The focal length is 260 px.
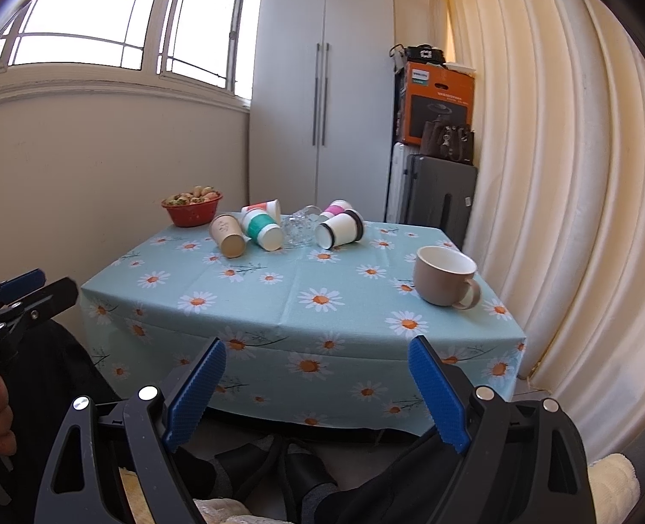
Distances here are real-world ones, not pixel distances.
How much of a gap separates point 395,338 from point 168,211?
65.2 centimetres

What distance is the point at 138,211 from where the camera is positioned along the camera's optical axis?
0.81 m

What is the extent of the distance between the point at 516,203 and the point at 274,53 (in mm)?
1804

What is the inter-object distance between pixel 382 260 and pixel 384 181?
141.8cm

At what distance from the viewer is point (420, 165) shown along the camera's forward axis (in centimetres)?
124.9

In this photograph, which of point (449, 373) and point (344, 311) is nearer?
point (449, 373)

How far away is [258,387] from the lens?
383 mm

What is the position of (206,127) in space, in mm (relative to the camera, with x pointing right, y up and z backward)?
(-626, 739, -1195)

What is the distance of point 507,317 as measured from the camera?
1.145 ft

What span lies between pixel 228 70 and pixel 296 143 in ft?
2.42

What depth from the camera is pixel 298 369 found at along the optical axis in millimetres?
351

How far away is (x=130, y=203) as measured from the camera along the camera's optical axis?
0.76m

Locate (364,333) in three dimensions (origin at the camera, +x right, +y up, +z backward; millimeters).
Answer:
(54, -91, -325)

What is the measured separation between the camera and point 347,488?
415 millimetres

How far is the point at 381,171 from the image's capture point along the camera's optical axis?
175.6 centimetres

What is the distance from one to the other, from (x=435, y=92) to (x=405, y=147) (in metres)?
0.43

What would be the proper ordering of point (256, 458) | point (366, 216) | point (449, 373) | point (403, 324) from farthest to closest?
point (366, 216) > point (256, 458) > point (403, 324) > point (449, 373)

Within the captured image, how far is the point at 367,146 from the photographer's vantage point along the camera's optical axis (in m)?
1.69

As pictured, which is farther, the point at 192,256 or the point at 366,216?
the point at 366,216

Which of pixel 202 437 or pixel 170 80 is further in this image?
pixel 170 80

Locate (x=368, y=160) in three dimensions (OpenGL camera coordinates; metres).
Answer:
(0.325, 0.714, -1.736)

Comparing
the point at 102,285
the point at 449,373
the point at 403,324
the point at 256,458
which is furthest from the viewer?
the point at 256,458

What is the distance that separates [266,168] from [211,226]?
1.44m
